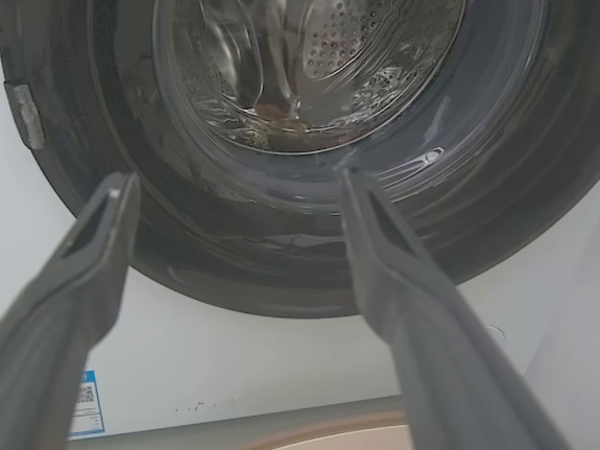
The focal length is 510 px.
Work out how far the spot at (525, 303) is from the camera's viewpoint. 65.4 cm
How far apart are the spot at (396, 182) and the spot at (204, 49) in real space, point to point? 21.2 cm
How far is the spot at (204, 49) from me, looking through this camera? 40.1 cm
Which of the spot at (313, 148) and the spot at (501, 322) is at the greater distance from the camera? the spot at (501, 322)
Which is the far one, the spot at (264, 408) or the spot at (329, 9)? the spot at (264, 408)
